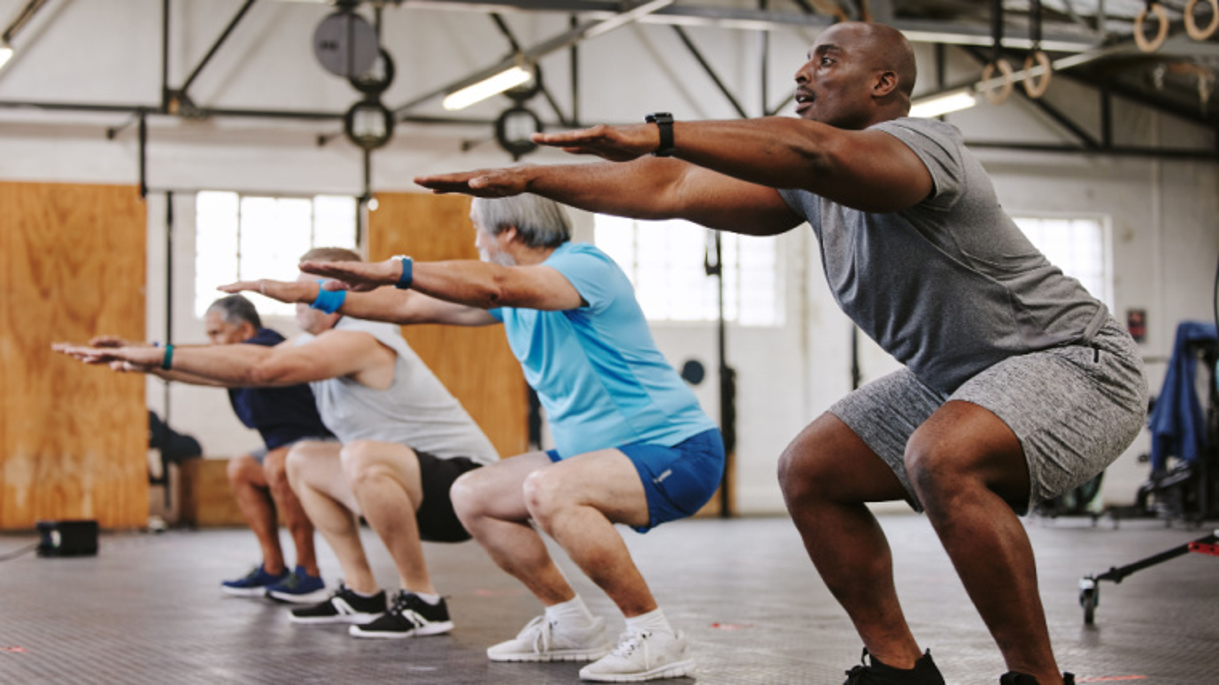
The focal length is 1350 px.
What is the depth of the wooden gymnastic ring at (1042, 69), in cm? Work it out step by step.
Edge pixels: (1038, 50), (1036, 98)
Real span ≈ 32.0 cm
Apparent span = √((1038 - 1036)² + (98 - 50)²) = 48 px
Distance = focal length × real span / apparent span = 1350 × 32.0 / 48 = 900.0 cm
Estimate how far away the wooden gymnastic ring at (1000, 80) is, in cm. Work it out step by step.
Edge pixels: (997, 59), (996, 104)
Real span ≈ 31.5 cm
Apparent span = √((997 - 996)² + (104 - 59)²) = 45 px
Distance = focal length × real span / apparent span = 1350 × 31.5 / 45 = 945.0 cm
